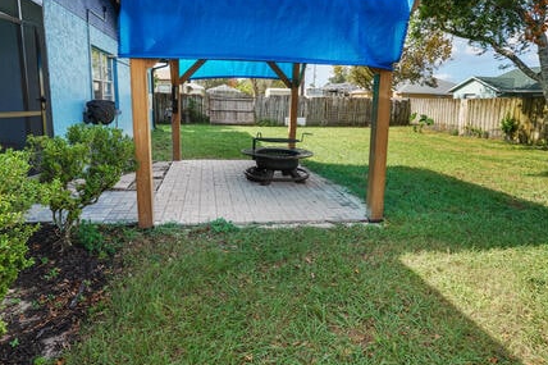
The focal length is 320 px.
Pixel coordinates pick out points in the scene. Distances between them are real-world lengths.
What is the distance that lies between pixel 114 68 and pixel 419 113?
16.0 meters

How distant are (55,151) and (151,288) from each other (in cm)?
153

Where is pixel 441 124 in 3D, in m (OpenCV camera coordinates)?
(8.51, -3.00, 16.78)

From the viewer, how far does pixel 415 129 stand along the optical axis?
16876mm

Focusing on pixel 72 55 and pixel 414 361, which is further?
pixel 72 55

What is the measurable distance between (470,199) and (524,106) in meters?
9.78

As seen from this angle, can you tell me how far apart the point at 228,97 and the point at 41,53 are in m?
13.2

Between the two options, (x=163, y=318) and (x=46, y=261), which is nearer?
(x=163, y=318)

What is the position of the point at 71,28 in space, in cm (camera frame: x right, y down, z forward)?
(-371, -281, 559)

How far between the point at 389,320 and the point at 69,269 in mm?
2680

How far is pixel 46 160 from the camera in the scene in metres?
2.86

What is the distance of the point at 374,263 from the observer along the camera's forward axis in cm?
327

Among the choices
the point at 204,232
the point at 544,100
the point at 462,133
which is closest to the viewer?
the point at 204,232

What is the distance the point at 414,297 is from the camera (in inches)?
109

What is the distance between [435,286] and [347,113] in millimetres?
17789

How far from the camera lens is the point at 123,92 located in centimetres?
933

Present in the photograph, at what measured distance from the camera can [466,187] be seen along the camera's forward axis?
20.4 ft

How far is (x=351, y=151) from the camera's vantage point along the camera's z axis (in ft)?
32.6

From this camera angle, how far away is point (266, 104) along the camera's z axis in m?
18.3

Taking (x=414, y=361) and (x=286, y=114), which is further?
(x=286, y=114)

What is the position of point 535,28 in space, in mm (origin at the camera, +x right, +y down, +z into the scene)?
(6519, -3859, 8119)

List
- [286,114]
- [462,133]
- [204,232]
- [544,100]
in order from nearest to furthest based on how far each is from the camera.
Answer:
[204,232] < [544,100] < [462,133] < [286,114]

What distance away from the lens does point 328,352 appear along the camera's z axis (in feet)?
7.06
